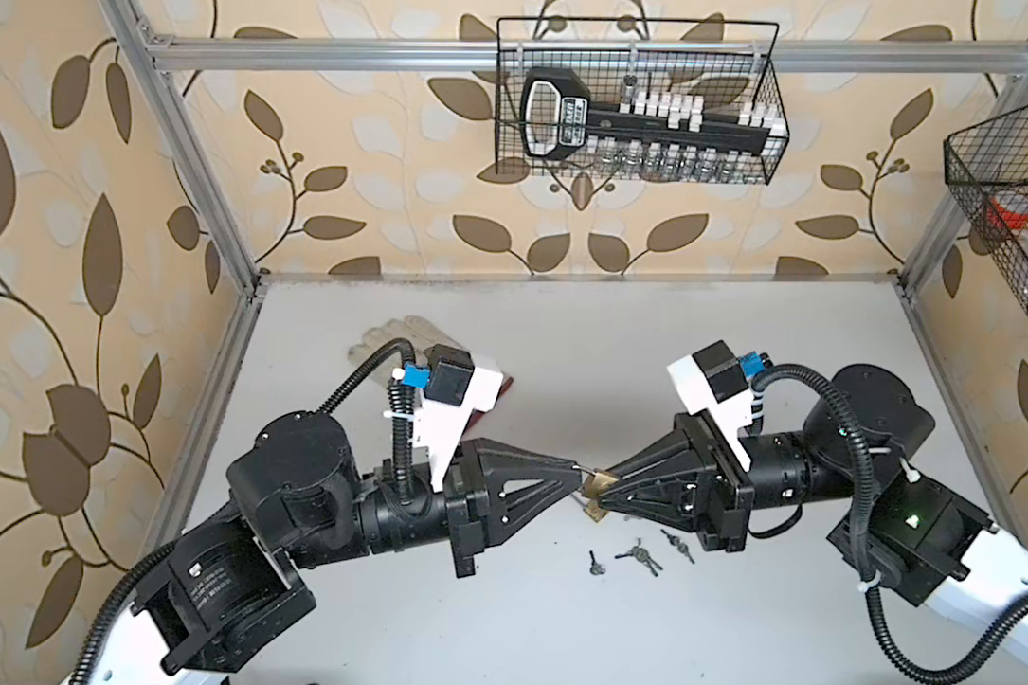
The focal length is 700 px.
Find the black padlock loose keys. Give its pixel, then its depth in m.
(641, 554), 0.908 m
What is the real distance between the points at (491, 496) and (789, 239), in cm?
90.8
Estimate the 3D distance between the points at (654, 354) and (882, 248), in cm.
91.5
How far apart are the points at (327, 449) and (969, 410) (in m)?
1.075
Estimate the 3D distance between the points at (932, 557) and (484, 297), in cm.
87.0
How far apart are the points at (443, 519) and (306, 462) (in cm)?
10.8
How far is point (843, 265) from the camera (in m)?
1.249
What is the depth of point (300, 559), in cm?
46.3
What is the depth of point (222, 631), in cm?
41.3
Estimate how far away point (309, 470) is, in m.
0.406
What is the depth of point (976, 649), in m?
0.454
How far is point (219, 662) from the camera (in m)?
0.429
